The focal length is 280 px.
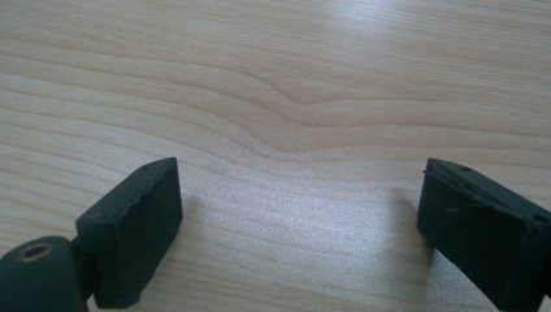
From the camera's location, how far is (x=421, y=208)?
3.42 inches

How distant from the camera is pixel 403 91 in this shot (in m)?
0.129

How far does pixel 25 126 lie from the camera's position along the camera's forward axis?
0.120m

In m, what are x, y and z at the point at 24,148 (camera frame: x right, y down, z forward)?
(-0.103, -0.003, 0.115)

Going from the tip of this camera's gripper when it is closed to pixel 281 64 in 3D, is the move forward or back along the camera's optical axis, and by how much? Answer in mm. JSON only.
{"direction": "forward", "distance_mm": 24}

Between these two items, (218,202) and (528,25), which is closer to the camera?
(218,202)

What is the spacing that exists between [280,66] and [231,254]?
3.45 inches

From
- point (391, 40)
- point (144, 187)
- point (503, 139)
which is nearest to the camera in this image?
point (144, 187)

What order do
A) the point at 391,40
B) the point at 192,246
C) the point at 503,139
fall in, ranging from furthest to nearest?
the point at 391,40 → the point at 503,139 → the point at 192,246

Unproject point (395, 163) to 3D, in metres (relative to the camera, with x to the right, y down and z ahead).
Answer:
(0.048, 0.003, 0.113)

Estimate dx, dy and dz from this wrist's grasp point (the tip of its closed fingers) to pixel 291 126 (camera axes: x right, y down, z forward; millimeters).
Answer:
(-2, -19, 8)

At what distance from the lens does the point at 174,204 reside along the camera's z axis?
84 millimetres

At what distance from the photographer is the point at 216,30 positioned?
148 mm

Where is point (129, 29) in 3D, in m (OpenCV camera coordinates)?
(-0.077, -0.067, 0.149)

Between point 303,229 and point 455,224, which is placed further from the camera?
point 303,229

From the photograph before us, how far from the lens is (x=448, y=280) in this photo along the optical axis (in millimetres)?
93

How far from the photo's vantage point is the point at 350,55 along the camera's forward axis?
0.139 metres

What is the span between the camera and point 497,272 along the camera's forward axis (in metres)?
0.062

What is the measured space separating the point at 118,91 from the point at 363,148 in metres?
0.112

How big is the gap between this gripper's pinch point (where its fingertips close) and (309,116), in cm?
2.7

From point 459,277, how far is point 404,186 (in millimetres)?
34

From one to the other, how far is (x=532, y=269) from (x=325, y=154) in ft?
0.228

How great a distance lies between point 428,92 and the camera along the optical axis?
0.129m

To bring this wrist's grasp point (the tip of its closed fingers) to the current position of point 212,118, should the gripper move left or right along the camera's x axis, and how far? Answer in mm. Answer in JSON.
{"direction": "left", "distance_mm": 36}

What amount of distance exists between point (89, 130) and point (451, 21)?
187 millimetres

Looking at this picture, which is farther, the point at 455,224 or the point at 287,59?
the point at 287,59

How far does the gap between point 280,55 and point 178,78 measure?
50mm
